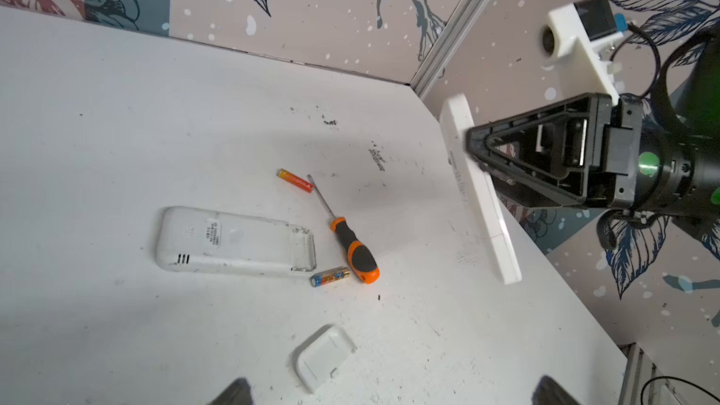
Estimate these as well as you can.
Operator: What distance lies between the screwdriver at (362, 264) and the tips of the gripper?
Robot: 250 millimeters.
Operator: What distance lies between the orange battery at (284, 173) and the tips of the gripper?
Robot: 323 millimeters.
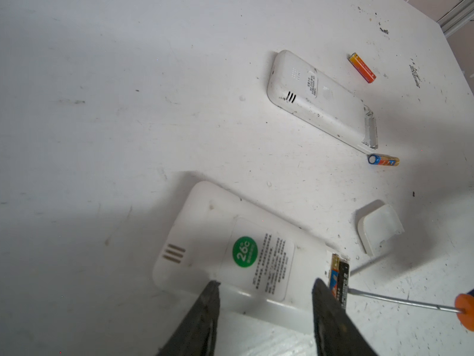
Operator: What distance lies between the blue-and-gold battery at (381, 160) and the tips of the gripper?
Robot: 184 millimeters.
